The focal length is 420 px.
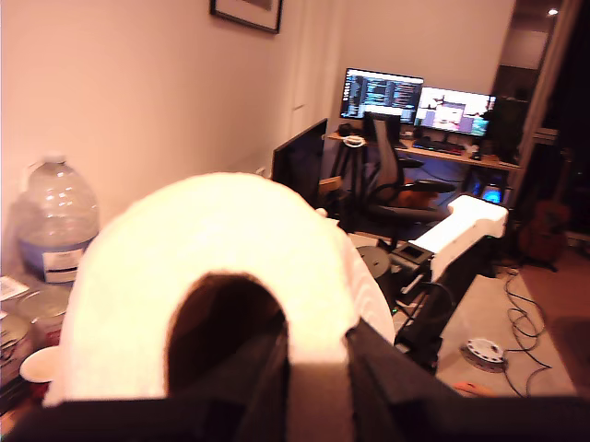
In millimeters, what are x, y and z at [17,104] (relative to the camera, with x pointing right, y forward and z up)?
(-558, 823, 240)

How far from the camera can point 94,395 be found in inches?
3.44

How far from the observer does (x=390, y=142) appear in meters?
2.733

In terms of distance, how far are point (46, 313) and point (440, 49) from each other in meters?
3.348

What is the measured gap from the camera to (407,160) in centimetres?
284.0

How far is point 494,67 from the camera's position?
3.276 meters

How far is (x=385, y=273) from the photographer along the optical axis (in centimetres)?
51.2

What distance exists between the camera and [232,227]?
100mm

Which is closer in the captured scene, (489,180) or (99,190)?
(99,190)

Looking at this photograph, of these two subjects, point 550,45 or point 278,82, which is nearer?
point 278,82

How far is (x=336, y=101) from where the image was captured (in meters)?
3.438

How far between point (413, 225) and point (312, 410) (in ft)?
8.600

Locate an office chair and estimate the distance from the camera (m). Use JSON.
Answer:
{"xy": [391, 180], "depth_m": 2.672}

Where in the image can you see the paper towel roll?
(221,276)

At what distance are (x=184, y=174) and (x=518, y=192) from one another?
9.760ft

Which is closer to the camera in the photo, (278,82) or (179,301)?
(179,301)

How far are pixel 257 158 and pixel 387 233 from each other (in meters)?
1.216

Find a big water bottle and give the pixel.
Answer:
[56,221]

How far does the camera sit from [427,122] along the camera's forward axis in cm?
347.2

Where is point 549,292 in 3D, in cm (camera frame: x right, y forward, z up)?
(169.9, 286.7, -45.3)
